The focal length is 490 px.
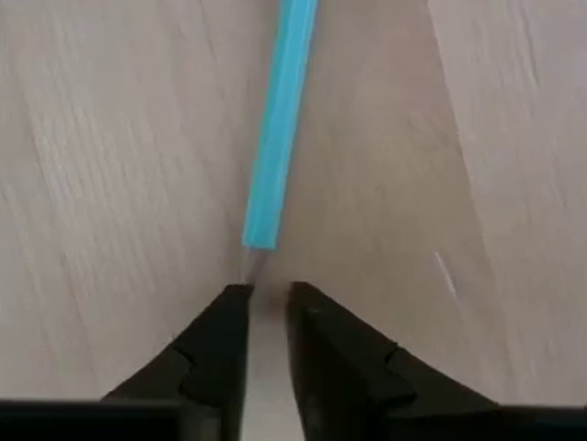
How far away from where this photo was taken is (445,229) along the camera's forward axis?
11.4cm

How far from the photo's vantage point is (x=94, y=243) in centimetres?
11.3

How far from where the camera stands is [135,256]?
11.3 cm

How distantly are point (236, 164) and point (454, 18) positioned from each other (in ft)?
0.18

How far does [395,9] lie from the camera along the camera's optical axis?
0.362 feet

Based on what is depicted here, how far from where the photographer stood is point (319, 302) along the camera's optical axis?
94 millimetres

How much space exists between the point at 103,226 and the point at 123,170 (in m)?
0.01

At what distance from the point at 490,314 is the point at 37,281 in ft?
0.35

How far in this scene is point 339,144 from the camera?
11.2 centimetres

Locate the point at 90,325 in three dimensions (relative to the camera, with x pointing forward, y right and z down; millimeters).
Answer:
(114, -50, 26)

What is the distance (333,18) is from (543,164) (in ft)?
0.18

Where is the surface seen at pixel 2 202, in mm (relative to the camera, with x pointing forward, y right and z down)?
(112, -72, -4)

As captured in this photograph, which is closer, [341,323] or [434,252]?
[341,323]

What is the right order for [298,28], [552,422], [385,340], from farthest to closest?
[298,28] → [385,340] → [552,422]

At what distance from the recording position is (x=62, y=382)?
115 mm

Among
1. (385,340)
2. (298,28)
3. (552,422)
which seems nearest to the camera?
(552,422)

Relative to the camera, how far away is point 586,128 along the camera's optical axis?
0.370 feet

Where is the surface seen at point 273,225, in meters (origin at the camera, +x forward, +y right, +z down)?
(0.109, -0.005, 0.001)

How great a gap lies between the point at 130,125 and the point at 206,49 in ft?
0.08

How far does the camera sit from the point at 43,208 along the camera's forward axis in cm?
11.2

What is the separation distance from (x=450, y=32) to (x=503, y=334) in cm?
6.7

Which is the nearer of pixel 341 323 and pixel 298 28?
pixel 341 323

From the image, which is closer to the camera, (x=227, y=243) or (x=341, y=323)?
(x=341, y=323)
